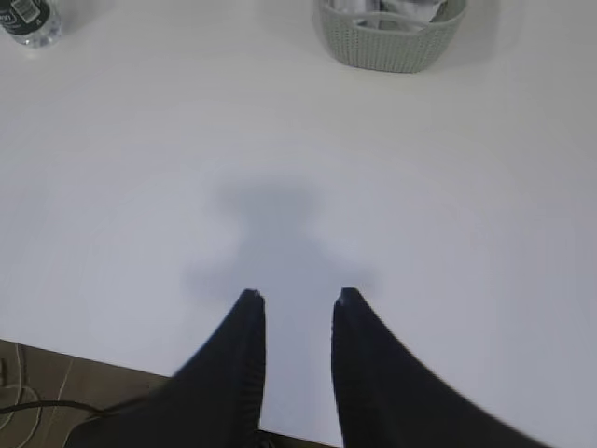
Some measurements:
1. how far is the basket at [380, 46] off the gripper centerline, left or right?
Right: 9 cm
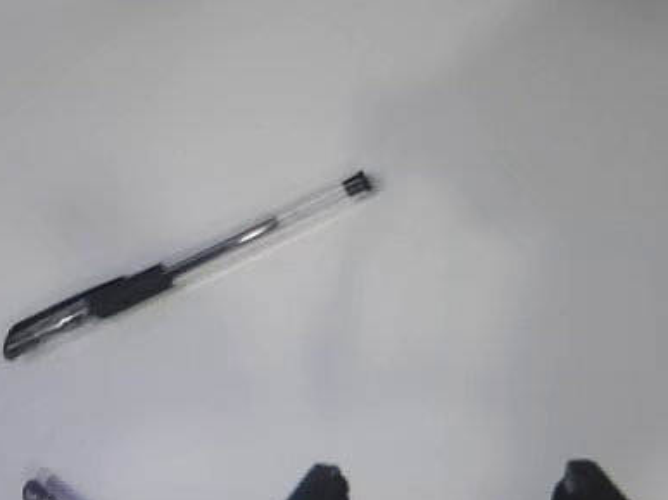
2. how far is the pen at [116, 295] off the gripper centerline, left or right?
Left: 12 cm
